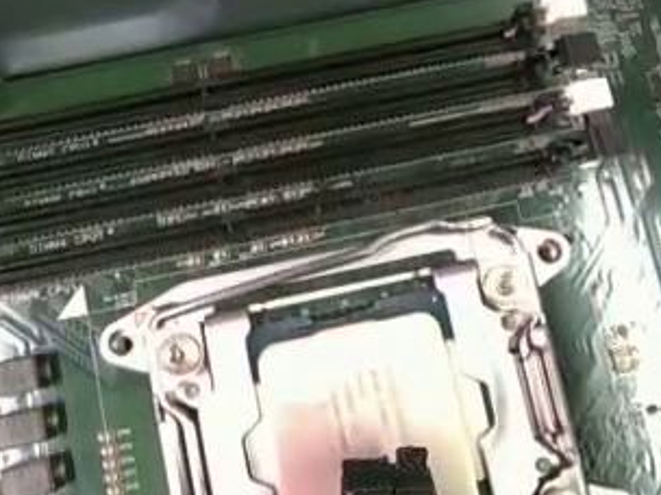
What's the distance to the cpu cover at (518, 354) from the camera position? (Unit: mm) Return JSON.
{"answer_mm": 182}

Does the point at (188, 74) sit beyond the 400 millimetres mark from the camera? Return JSON.
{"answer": false}

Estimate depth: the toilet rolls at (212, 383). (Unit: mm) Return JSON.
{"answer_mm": null}

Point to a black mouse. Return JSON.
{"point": null}

